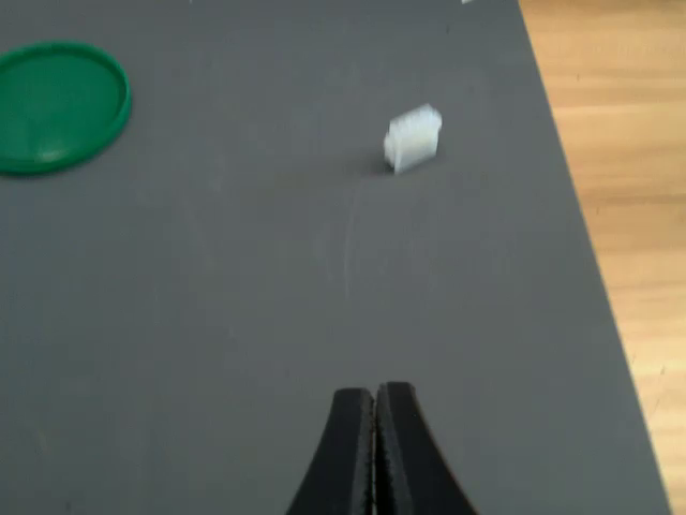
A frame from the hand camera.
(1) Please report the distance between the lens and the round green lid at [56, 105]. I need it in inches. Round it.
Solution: approx. 13 in
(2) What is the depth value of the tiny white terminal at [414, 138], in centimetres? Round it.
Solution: approx. 31 cm
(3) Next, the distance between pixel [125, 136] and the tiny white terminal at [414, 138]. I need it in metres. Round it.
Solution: approx. 0.15 m
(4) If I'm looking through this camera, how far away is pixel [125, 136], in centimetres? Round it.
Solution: approx. 34 cm
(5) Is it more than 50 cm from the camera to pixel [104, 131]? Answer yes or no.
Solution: no
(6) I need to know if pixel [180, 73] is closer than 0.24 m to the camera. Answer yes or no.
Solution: no
